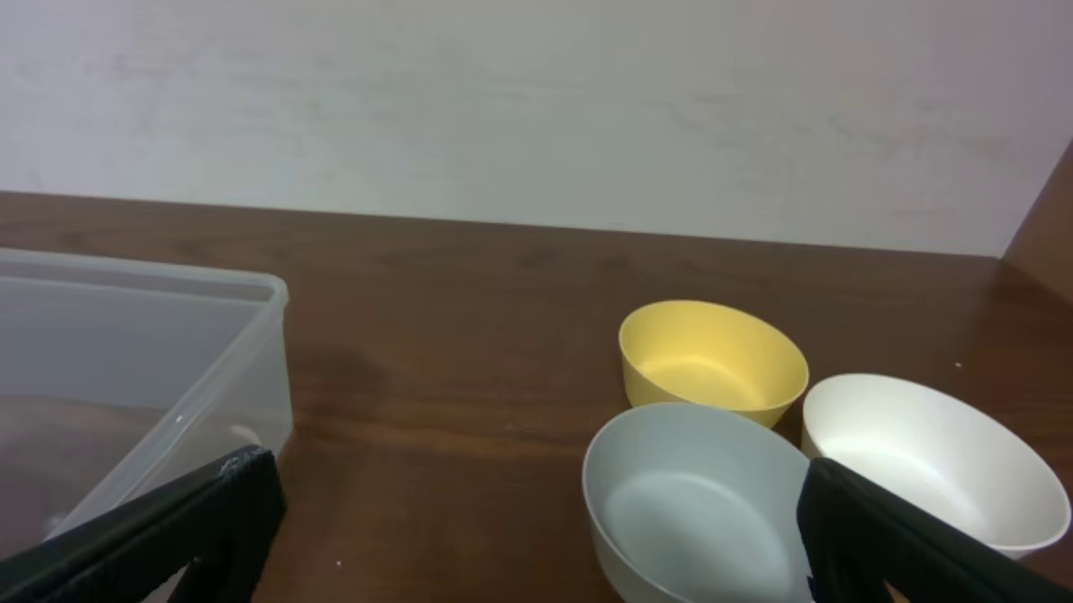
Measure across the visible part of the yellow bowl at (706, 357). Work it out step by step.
Real size ≈ 12.0 cm
Edge pixels: (621, 346), (806, 375)
Apparent size = sqrt((806 - 621)^2 + (375 - 346)^2) = 187 px
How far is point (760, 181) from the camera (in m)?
0.591
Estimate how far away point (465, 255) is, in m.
0.545
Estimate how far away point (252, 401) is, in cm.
27.7
